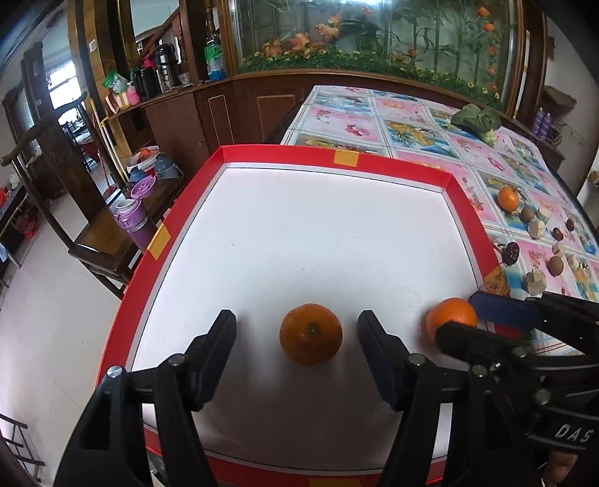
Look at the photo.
Between the point at column 335, row 410 and the point at column 127, row 139, how much farther out is the latter? [inches] Number only.
46.9
Between the point at column 408, row 282 and the point at column 388, row 140, how much farther out is the latter? [inches] Number only.
6.4
Between the point at column 268, row 404 and the point at column 204, row 117, how much farther out is the latter? [inches] Number only.
40.1
Determine whether the point at column 283, row 186 is positioned at a distance of less than 20 in from the camera.
Yes
Using depth, how far is the point at column 283, row 186 from the point at column 204, row 117? [inches] Number only.
50.9
how far between the point at column 408, row 282 and the point at column 335, row 410
[inches] Number only.
3.9
Distance of the point at column 127, row 139 relative to the point at column 268, row 404? [inches] Number only.
80.5
